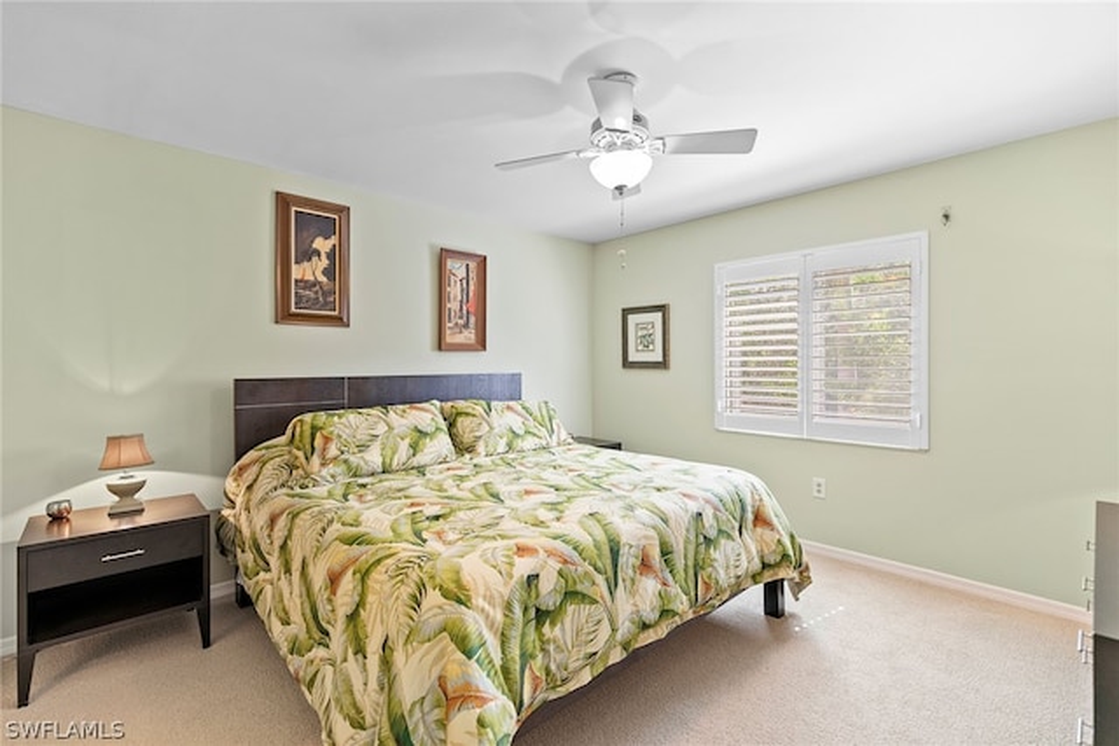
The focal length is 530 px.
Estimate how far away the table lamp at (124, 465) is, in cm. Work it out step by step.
Edge pixels: (126, 434), (126, 515)
Actual span: about 36.6 cm
Span in pixels = 515 - 434 = 81 px
Distance from the camera = focal length * actual span / span in pixels = 530 * 36.6 / 81 = 239.5 cm
